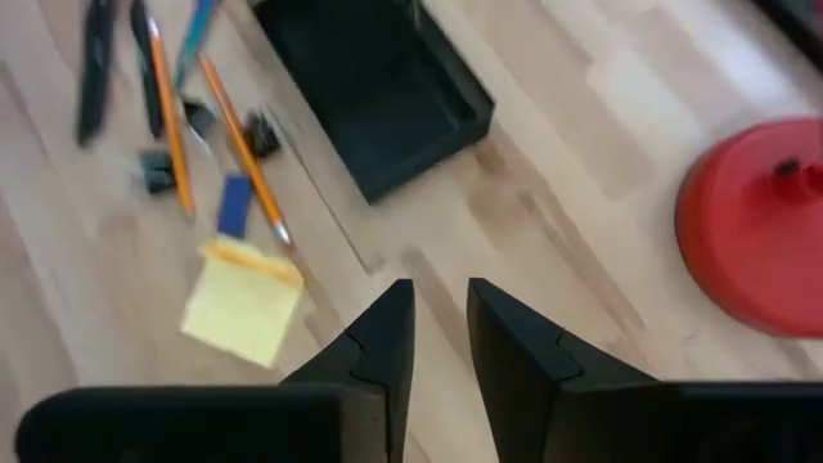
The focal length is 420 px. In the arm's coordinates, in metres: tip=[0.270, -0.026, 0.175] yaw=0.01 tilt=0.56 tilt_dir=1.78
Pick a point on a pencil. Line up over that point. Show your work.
Pencil: at (250, 162)
Going straight down, the gripper lands at: (459, 307)
Gap right in the image: about -0.157 m
Gap up in the image: about 0.109 m
Image right, in the arm's axes = (cos(yaw), sin(yaw)) = (cos(0.01), sin(0.01)) = (1.000, 0.010)
Image up, in the arm's axes = (-sin(yaw), cos(yaw)) = (-0.010, 1.000)
Move = gap right * image right + gap up * image up = -0.157 * (1.000, 0.010) + 0.109 * (-0.010, 1.000) = (-0.158, 0.107) m
Target = tip + move = (0.270, -0.026) + (-0.158, 0.107) = (0.112, 0.081) m
Distance to move = sqrt((-0.158)^2 + 0.107^2) = 0.191 m
Already lined up (within 0.02 m)? 0.191 >= 0.02, so no
